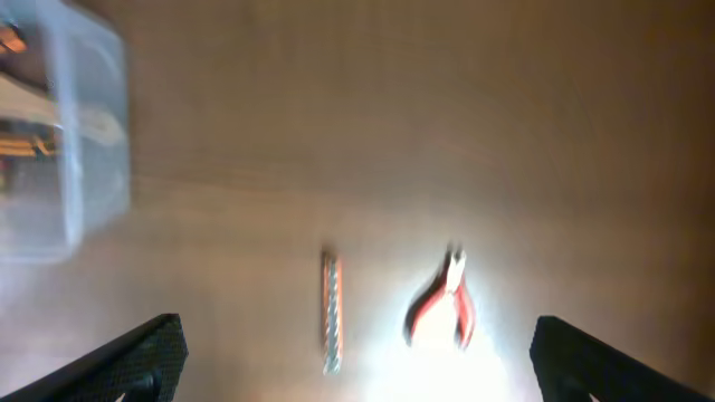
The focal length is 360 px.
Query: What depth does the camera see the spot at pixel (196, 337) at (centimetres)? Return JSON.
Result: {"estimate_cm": 38.5}
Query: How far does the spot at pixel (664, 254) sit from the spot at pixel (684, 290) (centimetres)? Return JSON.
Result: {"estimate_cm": 5.8}
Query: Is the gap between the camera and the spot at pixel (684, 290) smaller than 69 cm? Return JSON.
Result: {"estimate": true}
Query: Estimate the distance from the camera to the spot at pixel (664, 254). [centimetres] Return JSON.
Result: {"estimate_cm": 40.6}
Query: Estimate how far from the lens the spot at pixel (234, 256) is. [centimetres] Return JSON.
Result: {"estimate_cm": 36.8}
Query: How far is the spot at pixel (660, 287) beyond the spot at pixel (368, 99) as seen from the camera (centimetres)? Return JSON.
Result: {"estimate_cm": 7.0}
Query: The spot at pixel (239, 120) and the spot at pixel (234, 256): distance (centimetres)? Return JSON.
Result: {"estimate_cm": 13.6}
